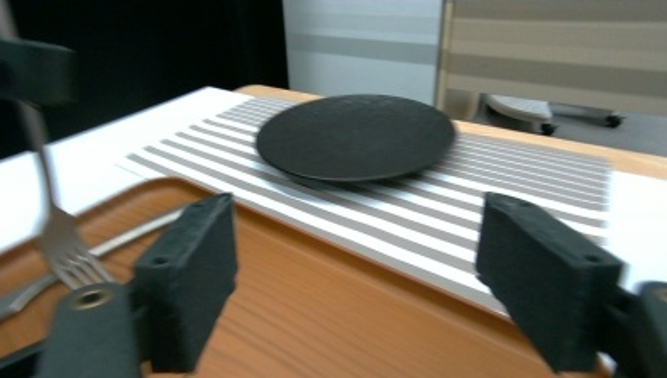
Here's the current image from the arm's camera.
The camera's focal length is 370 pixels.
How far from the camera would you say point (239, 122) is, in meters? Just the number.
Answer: 0.484
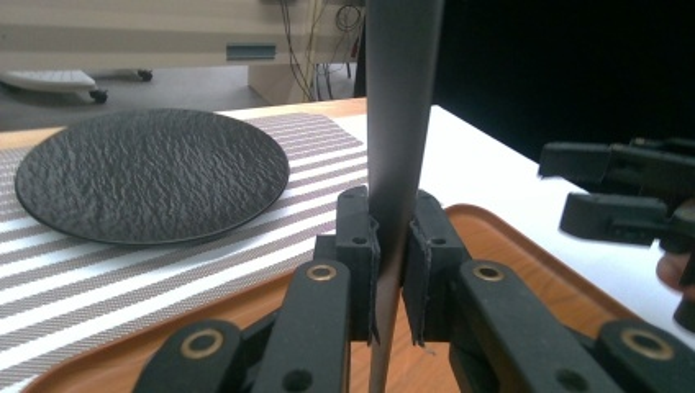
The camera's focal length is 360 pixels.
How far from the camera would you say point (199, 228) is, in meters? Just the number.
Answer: 0.261
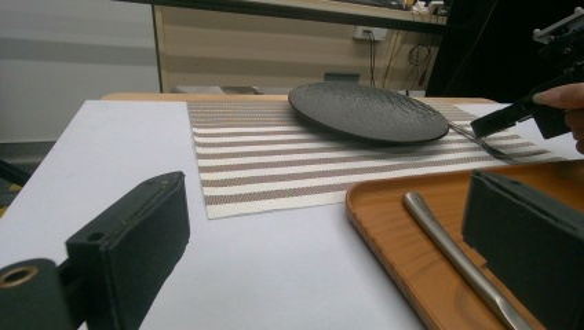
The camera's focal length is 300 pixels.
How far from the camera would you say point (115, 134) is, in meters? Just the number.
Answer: 0.295
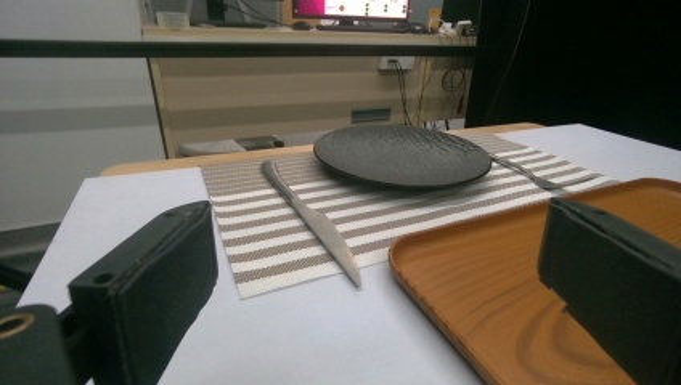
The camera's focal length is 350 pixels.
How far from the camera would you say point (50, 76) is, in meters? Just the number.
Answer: 1.081
